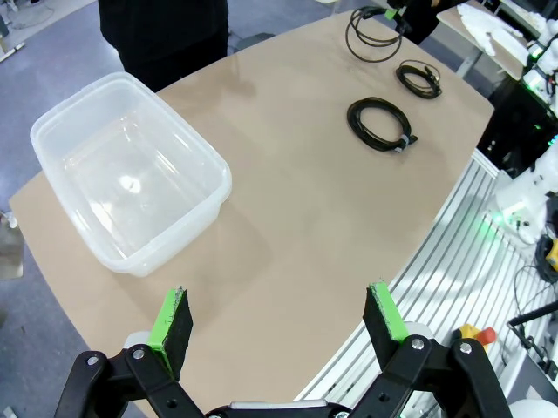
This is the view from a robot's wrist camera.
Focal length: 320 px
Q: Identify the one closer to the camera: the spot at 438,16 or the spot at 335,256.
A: Of the two, the spot at 438,16 and the spot at 335,256, the one nearest the camera is the spot at 335,256.
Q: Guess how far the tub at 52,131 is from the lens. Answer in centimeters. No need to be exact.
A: From the lens, the tub at 52,131 is about 43 cm away.
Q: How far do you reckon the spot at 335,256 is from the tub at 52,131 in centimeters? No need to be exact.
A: The spot at 335,256 and the tub at 52,131 are 53 cm apart.
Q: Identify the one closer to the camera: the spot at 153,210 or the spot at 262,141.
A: In the comparison between the spot at 153,210 and the spot at 262,141, the closer to the camera is the spot at 153,210.
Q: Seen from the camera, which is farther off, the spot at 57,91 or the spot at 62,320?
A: Out of the spot at 57,91 and the spot at 62,320, the one further from the camera is the spot at 57,91.
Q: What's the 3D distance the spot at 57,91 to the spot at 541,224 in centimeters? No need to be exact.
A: A string stretched from the spot at 57,91 to the spot at 541,224 would measure 270 cm.
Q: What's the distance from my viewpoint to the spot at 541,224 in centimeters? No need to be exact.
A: The distance from the camera to the spot at 541,224 is 72 cm.
